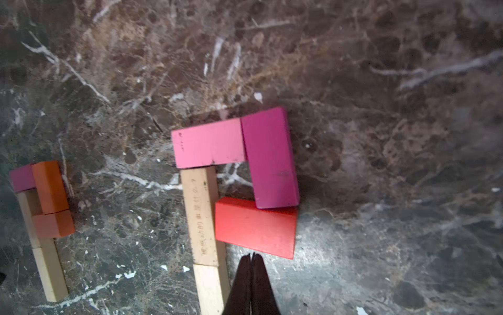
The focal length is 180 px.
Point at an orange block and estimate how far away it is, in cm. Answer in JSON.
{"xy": [51, 193], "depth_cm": 21.7}
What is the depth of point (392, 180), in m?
0.107
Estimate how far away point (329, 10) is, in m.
0.108
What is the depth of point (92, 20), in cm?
17.7
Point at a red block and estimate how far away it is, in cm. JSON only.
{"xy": [261, 230], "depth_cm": 12.3}
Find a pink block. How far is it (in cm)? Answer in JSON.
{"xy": [266, 134], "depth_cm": 11.5}
